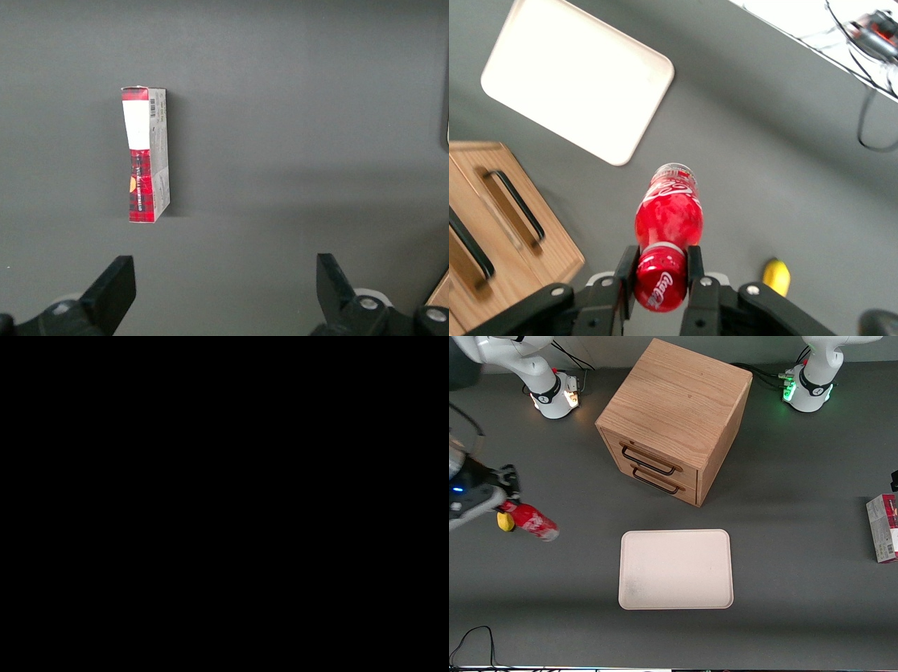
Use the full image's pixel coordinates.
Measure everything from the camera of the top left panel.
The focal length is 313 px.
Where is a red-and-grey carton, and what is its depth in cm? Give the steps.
Position in the image: (146, 154)
Edges: (143, 87), (148, 222)
Apparent size = √((148 − 143)² + (222 − 87)²) = 135 px
True size ≈ 20.3 cm
Depth = focal length × true size ÷ apparent size = 313 × 20.3 ÷ 135 = 47.1 cm
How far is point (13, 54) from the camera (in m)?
0.52
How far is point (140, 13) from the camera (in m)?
0.50
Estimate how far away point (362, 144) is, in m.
0.55
